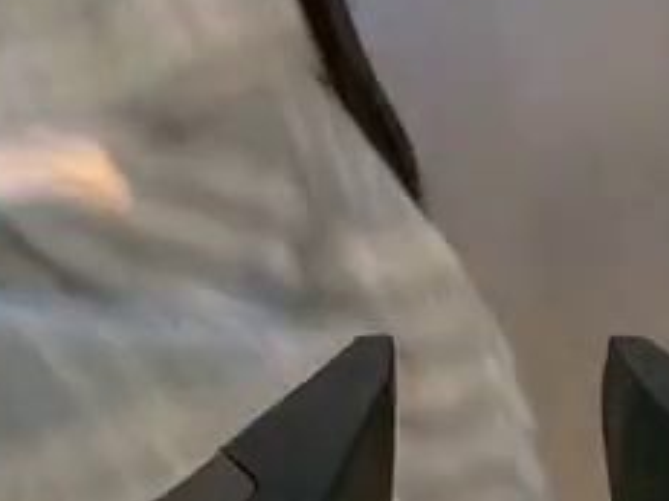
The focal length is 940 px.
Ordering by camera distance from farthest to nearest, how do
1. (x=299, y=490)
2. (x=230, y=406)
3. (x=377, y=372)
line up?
1. (x=230, y=406)
2. (x=377, y=372)
3. (x=299, y=490)

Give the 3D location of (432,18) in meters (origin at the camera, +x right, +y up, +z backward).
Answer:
(0.113, 0.264, -1.055)

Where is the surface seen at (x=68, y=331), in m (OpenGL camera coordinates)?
(-0.067, -0.020, -0.242)

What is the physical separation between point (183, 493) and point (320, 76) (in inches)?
7.33

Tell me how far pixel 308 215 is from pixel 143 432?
0.068 metres

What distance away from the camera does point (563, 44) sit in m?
1.056

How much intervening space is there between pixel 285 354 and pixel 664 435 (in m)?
0.164

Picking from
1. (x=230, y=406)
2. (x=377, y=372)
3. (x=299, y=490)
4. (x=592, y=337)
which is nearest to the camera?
(x=299, y=490)

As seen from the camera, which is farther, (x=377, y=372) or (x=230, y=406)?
(x=230, y=406)

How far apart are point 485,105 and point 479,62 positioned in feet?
0.170

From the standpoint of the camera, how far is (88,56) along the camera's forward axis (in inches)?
9.93

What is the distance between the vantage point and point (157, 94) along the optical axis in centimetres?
25.0

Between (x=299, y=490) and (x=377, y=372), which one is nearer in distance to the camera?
(x=299, y=490)

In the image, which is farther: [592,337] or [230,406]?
[592,337]

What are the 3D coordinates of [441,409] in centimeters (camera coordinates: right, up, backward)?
(2.7, -3.9, -23.3)

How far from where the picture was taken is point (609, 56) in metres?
1.056

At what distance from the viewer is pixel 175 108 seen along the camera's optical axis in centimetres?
24.9

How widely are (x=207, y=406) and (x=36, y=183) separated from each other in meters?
0.073

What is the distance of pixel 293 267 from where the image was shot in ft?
0.804

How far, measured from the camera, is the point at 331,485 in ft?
0.229

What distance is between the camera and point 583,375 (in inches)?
39.23

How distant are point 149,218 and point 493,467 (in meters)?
0.108

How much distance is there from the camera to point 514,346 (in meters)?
0.999
